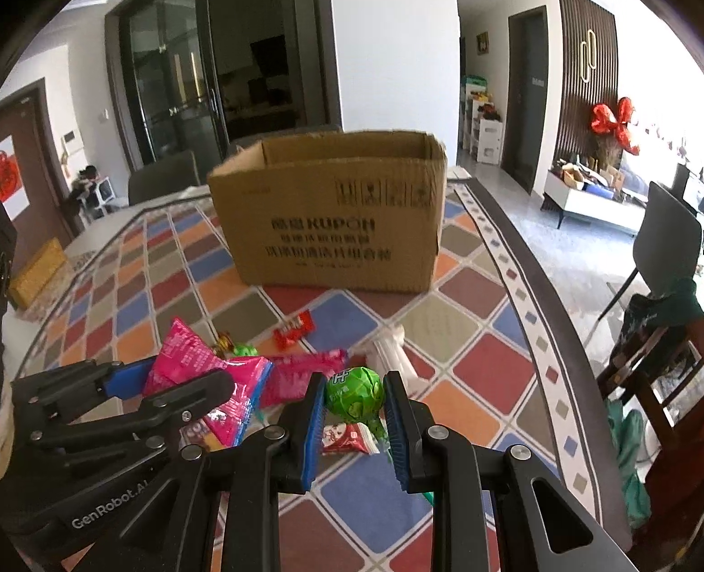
Could you estimate how far the red-and-white packet @ (349, 439) is from the camera?
Options: 70.9 cm | 17.4 cm | 8.6 cm | 35.1 cm
17.4 cm
Is the green wrapped candy ball @ (354, 392) in front of the point at (340, 190), as seen from the camera?
Options: Yes | No
Yes
Tell me: the point at (248, 90) or the point at (310, 103), which is nearer the camera?
Options: the point at (310, 103) | the point at (248, 90)
the point at (310, 103)
I'd like the distance from the camera to the point at (244, 242).
Options: 28.8 cm | 19.4 cm
28.8 cm
Okay, the point at (503, 256) versus the point at (358, 458): which one's closer to the camera?
Options: the point at (503, 256) | the point at (358, 458)
the point at (358, 458)
